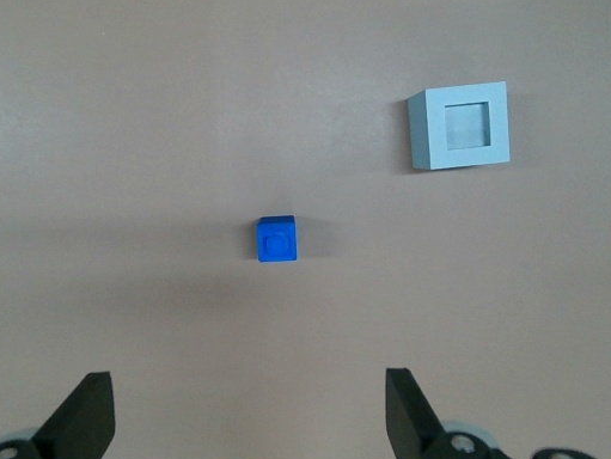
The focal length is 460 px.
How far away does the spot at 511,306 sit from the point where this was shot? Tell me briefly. 63.6 centimeters from the camera.
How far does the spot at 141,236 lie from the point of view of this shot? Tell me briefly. About 60.7 centimeters.
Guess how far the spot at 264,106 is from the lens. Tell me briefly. 59.0 centimeters, roughly.
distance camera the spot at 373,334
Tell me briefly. Estimated at 63.5 centimeters.
